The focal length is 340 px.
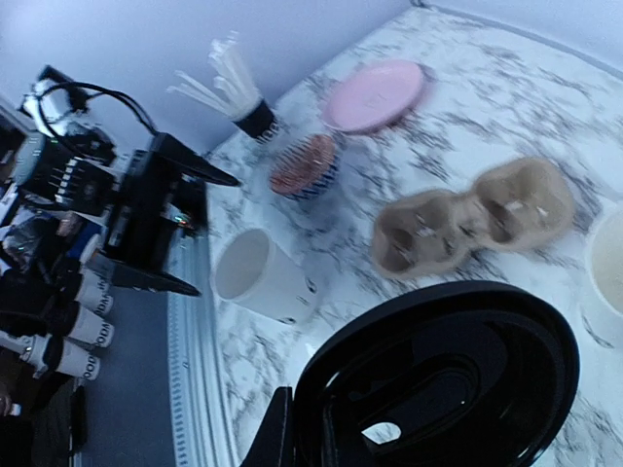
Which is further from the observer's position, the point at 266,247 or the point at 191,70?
the point at 191,70

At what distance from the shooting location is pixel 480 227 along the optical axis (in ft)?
0.956

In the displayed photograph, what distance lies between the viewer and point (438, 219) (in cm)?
35.4

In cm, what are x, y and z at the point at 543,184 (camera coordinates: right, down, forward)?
(24.2, -4.7, 27.7)

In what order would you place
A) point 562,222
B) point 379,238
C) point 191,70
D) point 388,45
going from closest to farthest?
1. point 562,222
2. point 379,238
3. point 388,45
4. point 191,70

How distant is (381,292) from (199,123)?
70.2 cm

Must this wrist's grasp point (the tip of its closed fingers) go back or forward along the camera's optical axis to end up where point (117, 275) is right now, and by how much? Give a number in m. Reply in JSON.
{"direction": "forward", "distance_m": 0.154}

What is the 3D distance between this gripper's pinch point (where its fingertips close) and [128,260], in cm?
24.5

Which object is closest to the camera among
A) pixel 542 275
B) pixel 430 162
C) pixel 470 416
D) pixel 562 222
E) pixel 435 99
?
pixel 470 416

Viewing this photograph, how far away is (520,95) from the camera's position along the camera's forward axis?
38.5cm

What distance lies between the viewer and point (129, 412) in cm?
49.6

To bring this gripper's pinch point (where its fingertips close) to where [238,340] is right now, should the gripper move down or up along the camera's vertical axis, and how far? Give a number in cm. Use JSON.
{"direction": "down", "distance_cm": 9.9}

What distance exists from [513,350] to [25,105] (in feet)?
2.114

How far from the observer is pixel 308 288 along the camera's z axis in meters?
0.385

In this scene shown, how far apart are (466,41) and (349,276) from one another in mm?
504

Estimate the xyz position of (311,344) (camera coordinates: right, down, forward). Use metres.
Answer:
(0.010, 0.131, 0.375)

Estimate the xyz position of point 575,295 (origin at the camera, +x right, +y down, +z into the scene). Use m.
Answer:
(0.249, 0.058, 0.233)

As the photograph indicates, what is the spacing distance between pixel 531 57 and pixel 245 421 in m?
0.677

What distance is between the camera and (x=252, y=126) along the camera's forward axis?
658 millimetres

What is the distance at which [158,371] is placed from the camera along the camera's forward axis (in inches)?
20.16

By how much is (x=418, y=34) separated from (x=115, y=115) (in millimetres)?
755

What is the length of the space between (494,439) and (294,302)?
28.7 centimetres

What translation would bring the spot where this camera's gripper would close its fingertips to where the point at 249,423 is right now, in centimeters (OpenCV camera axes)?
(-6.6, 18.0, 26.4)

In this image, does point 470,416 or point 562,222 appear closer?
point 470,416

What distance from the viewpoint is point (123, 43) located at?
648 millimetres

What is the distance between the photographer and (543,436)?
0.273ft
